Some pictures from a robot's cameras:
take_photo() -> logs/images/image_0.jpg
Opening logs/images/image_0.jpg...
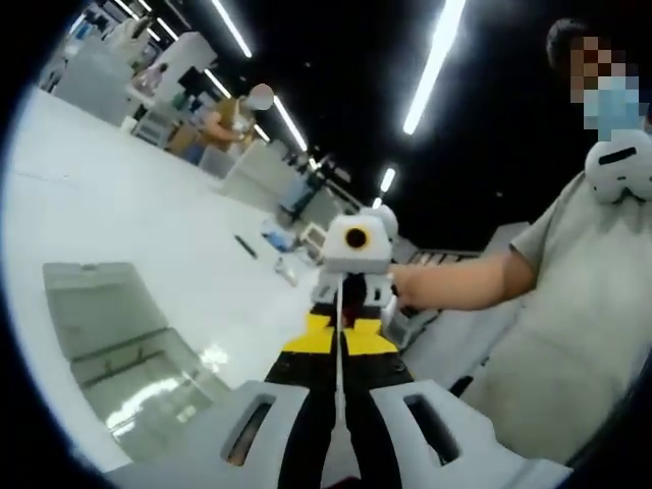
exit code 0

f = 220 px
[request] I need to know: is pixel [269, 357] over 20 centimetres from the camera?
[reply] yep
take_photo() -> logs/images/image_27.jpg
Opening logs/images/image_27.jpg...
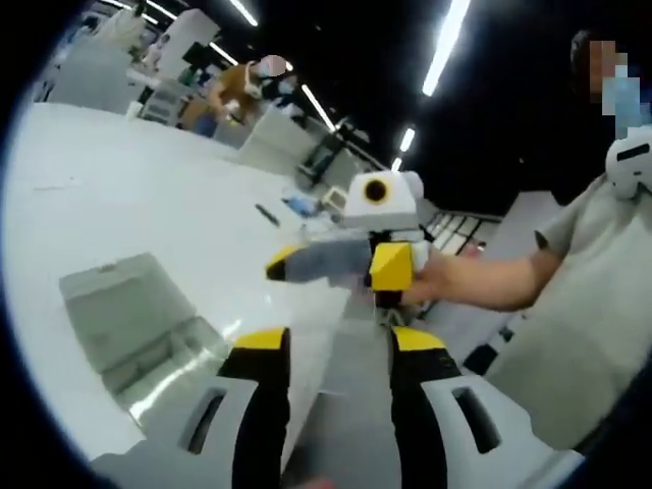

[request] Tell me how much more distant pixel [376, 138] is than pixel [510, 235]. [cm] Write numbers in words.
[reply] two hundred ninety-five centimetres
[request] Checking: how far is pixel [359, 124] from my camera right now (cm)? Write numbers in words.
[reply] five hundred twelve centimetres
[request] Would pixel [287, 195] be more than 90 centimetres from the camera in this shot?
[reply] yep
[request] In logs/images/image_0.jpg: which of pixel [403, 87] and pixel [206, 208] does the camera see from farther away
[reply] pixel [403, 87]
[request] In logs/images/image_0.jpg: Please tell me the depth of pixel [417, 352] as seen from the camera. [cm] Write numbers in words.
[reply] two hundred thirty-seven centimetres
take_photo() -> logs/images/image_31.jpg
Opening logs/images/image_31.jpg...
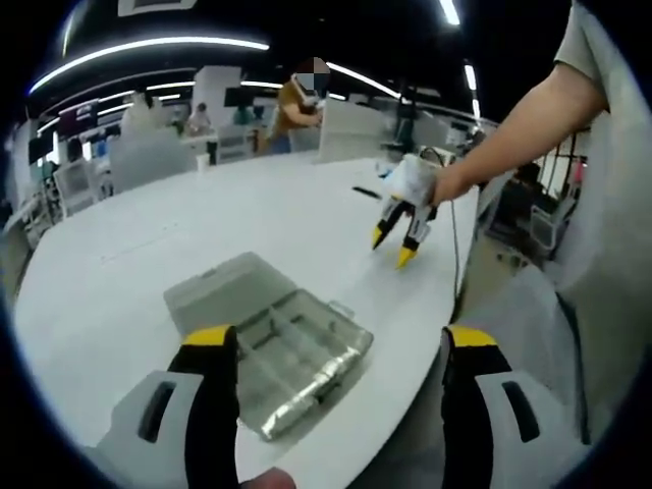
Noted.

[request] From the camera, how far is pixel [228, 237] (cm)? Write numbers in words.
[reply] forty-three centimetres
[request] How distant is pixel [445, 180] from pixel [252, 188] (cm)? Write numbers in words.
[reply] sixty-one centimetres
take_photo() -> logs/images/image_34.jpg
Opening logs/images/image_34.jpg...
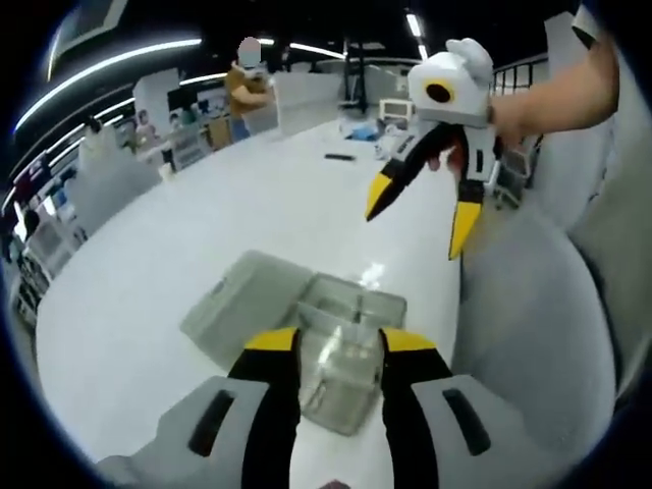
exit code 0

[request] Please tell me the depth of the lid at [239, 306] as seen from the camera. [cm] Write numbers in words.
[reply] twenty-seven centimetres
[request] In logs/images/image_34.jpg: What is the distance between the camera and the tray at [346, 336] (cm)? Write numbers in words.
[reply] twenty-four centimetres
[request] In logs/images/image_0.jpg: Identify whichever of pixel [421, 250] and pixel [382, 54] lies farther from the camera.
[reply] pixel [421, 250]
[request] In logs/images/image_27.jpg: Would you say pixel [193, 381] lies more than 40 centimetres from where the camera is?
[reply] nope
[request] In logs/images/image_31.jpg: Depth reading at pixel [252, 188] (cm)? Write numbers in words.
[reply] seventy centimetres
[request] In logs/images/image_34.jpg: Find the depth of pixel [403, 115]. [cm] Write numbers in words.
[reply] one hundred ten centimetres
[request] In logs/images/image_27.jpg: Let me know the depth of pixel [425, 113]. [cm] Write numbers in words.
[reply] three hundred twenty-nine centimetres
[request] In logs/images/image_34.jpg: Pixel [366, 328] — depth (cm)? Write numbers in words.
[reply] twenty centimetres
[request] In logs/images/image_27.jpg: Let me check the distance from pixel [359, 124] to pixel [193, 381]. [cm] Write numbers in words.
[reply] five hundred ninety centimetres
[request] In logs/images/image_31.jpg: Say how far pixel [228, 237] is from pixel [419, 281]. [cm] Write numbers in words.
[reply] forty centimetres
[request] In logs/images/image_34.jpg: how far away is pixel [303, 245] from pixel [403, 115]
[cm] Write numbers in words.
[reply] one hundred twelve centimetres
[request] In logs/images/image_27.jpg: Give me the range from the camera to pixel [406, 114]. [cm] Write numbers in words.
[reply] three hundred seventy-one centimetres
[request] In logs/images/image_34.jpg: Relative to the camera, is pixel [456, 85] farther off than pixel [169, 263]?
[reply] nope
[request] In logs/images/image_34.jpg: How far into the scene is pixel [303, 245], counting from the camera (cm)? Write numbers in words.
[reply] thirty-eight centimetres
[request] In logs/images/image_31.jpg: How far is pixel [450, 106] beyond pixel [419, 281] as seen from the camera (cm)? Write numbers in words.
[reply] three hundred fifteen centimetres
